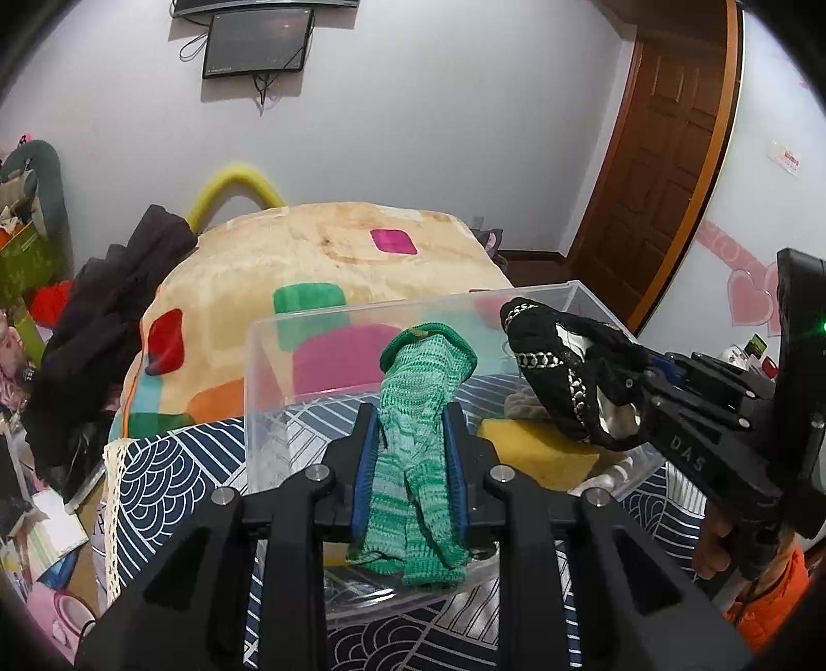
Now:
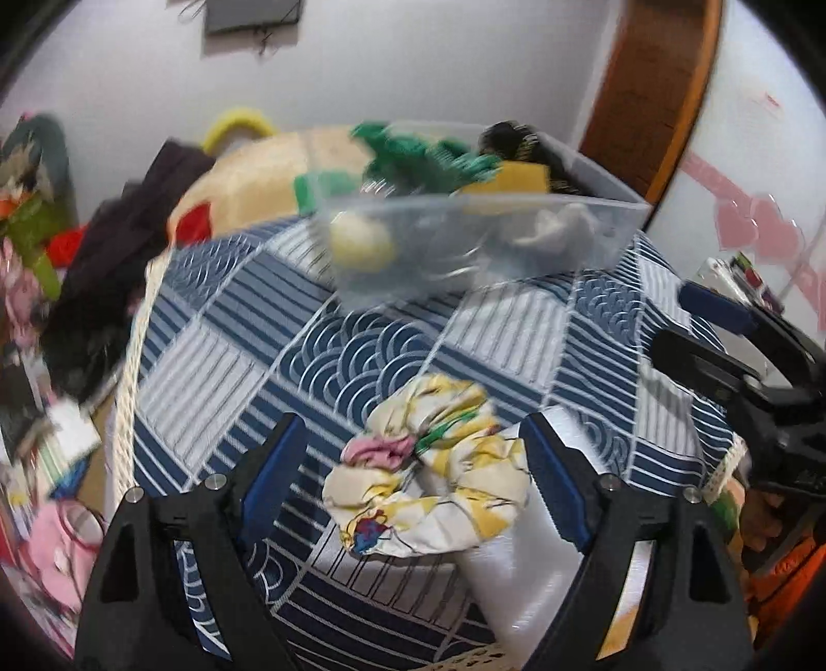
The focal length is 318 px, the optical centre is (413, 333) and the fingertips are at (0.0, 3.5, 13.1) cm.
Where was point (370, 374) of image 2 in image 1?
[353, 662]
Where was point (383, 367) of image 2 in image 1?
[367, 656]
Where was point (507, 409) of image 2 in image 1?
out of view
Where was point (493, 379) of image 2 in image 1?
[480, 655]
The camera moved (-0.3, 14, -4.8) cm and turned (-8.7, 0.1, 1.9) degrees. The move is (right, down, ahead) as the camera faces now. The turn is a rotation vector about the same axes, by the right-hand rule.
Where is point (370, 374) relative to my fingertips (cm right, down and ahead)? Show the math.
Match in image 1: (353, 662)
Lens distortion: too large to triangulate
Depth ≈ 17.2 cm
Right of the camera = (x - centre x) * depth / focal length = (370 - 413) * 17.2 / 318 = -2.3 cm
Down from the camera = (y - centre y) * depth / focal length = (374 - 333) * 17.2 / 318 = 2.2 cm
From the fingertips = (right, down, depth) - fingertips = (-2.3, 2.2, 17.2) - (0.0, 3.5, 13.1) = (-2.3, -1.3, 4.1) cm
If I closed now, would that point be between the fingertips? no
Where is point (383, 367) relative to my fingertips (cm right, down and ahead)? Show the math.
Match in image 1: (367, 656)
Lens distortion: too large to triangulate
Depth ≈ 17.5 cm
Right of the camera = (x - centre x) * depth / focal length = (383 - 413) * 17.5 / 318 = -1.7 cm
Down from the camera = (y - centre y) * depth / focal length = (367 - 333) * 17.5 / 318 = 1.9 cm
From the fingertips = (right, down, depth) - fingertips = (-1.7, 1.9, 17.5) - (0.0, 3.5, 13.1) = (-1.7, -1.6, 4.4) cm
If I closed now, would that point be between the fingertips? no
